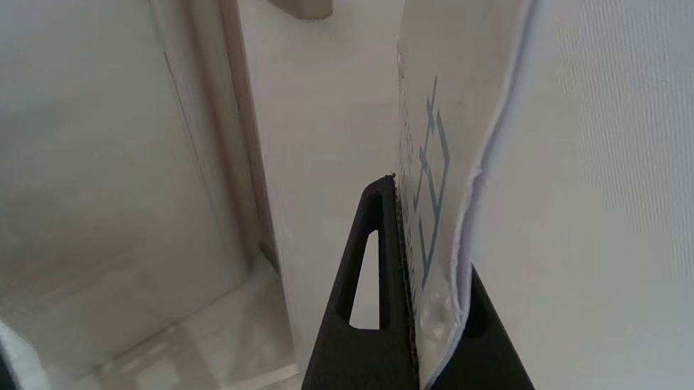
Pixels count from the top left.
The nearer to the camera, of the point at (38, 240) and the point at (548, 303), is the point at (548, 303).
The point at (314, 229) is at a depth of 49.1 centimeters.
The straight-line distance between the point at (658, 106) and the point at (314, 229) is 35.9 centimeters.
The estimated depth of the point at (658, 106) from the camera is 17.4 centimeters.
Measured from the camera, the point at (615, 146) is 19.3 centimeters away.
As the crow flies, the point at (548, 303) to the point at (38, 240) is 76.6 centimeters.
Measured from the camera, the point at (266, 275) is 112.9 centimeters away.
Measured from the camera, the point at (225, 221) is 97.8 centimeters away.
